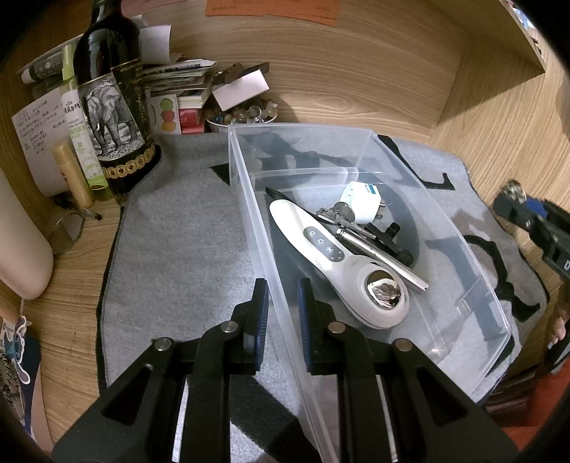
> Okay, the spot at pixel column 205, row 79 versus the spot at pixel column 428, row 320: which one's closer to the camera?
the spot at pixel column 428, row 320
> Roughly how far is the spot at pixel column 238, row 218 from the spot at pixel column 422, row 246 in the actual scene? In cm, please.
18.4 cm
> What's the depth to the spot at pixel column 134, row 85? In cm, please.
12.8 cm
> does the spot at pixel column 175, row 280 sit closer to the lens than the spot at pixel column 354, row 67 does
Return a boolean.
true
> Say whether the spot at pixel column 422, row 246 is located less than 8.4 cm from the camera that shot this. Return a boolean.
false
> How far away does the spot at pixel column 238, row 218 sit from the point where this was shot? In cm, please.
20.9 cm
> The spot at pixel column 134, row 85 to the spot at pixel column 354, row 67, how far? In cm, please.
35.0 cm
